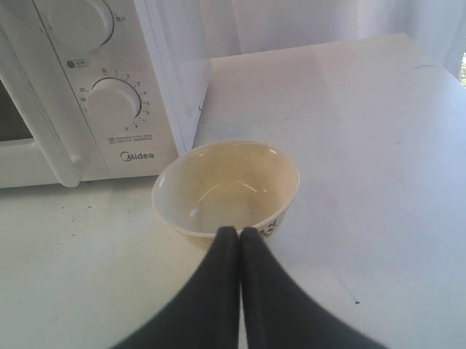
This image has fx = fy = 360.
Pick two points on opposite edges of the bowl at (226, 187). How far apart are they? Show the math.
Real size ≈ 12.6 cm
Edges: (152, 191), (298, 186)
Apparent size = √((298 - 152)² + (191 - 186)²) = 146 px
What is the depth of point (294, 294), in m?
0.078
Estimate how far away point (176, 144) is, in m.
0.379
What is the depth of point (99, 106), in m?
0.330
